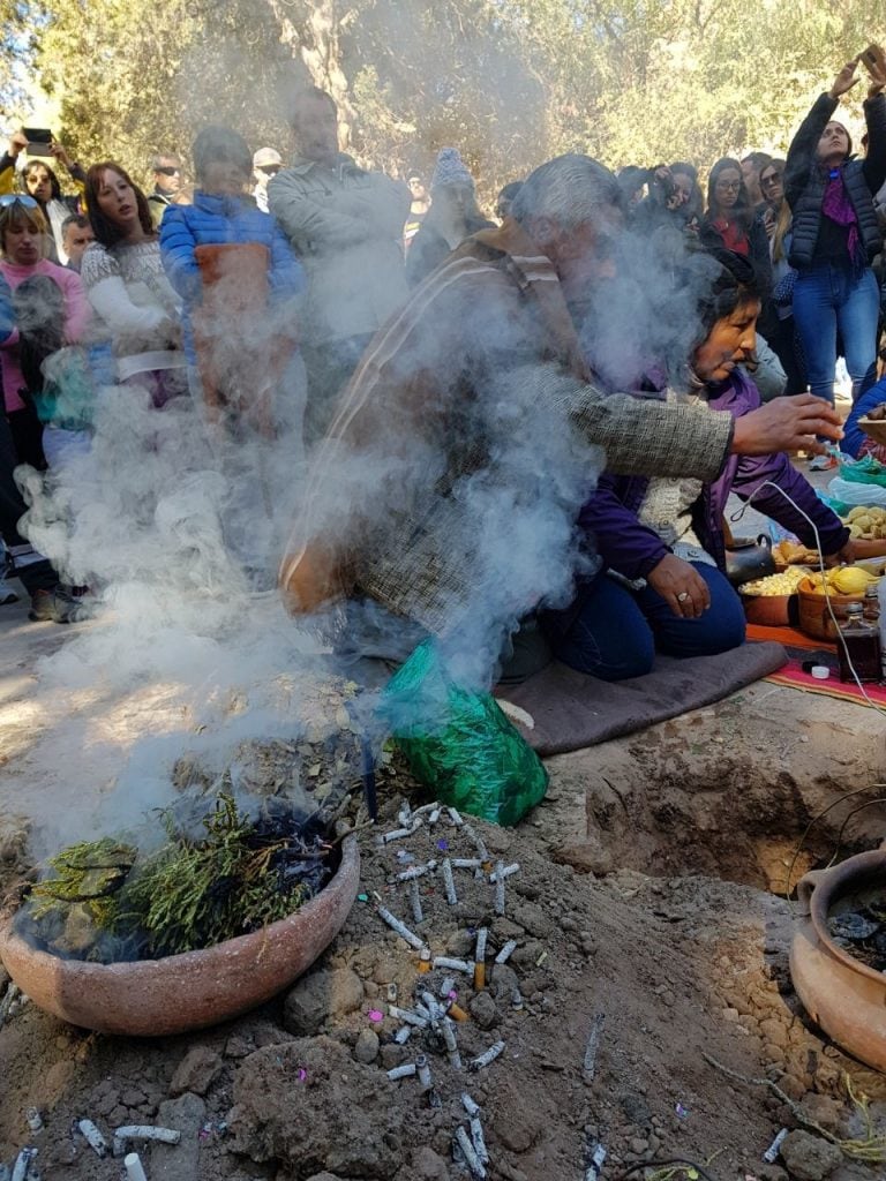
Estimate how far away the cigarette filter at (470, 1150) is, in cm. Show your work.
Edge pixels: (457, 1128), (484, 1180)
True span ≈ 11.8 cm
Span in the image = sqrt((484 - 457)^2 + (1180 - 1128)^2) = 59 px
Focal length ≈ 850 px
Distance from the camera = focal length * true span / span in the image = 850 * 11.8 / 59 = 170.0 cm
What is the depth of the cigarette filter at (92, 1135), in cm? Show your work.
Edge pixels: (80, 1119), (106, 1154)
True span ≈ 8.7 cm
Span in the image = sqrt((106 - 80)^2 + (1154 - 1119)^2) = 44 px
Distance from the camera = focal length * true span / span in the image = 850 * 8.7 / 44 = 168.1 cm
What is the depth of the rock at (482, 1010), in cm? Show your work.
Edge pixels: (475, 994), (493, 1028)
True span ≈ 9.1 cm
Span in the image = sqrt((493 - 475)^2 + (1028 - 994)^2) = 38 px
Distance from the camera = focal length * true span / span in the image = 850 * 9.1 / 38 = 203.6 cm
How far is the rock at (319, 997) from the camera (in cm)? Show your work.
Edge pixels: (284, 1021), (359, 977)
True span ≈ 20.3 cm
Span in the image = sqrt((359 - 284)^2 + (1021 - 977)^2) = 87 px
Distance from the camera = focal length * true span / span in the image = 850 * 20.3 / 87 = 198.3 cm
